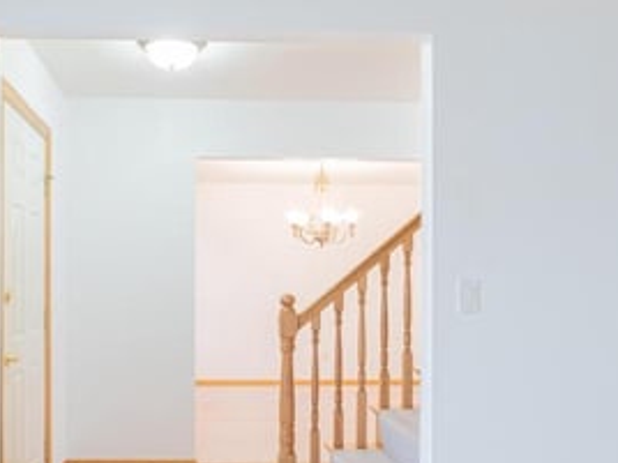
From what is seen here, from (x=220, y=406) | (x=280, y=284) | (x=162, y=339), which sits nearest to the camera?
(x=162, y=339)

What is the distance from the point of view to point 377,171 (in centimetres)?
790

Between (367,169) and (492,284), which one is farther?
(367,169)

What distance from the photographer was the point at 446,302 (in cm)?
254

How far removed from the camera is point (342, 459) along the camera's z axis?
344 cm

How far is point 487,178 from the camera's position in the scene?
8.54 feet

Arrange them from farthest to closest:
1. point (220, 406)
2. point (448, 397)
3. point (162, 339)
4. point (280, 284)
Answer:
point (280, 284) → point (220, 406) → point (162, 339) → point (448, 397)

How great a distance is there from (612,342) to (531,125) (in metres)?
0.80

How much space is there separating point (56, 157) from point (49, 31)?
2074 millimetres

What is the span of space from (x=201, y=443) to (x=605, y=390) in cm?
362

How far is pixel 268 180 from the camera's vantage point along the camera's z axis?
849 centimetres

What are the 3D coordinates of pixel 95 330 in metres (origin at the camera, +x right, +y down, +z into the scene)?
(-1.42, 0.66, 4.71)

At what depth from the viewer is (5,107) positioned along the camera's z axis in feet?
10.6

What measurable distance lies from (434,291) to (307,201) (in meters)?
6.17

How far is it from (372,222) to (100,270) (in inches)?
184

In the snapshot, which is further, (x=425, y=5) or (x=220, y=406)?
(x=220, y=406)

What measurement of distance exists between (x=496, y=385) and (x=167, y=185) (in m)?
2.90

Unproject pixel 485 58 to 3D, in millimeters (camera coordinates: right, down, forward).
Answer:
(597, -586, 2635)

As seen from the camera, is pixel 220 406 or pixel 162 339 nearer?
pixel 162 339

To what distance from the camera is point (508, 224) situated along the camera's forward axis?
260 centimetres

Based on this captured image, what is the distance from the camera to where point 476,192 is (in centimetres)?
259

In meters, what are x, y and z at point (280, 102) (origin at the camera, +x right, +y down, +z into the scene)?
(-0.20, -0.84, 4.89)

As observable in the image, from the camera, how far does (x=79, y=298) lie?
471cm
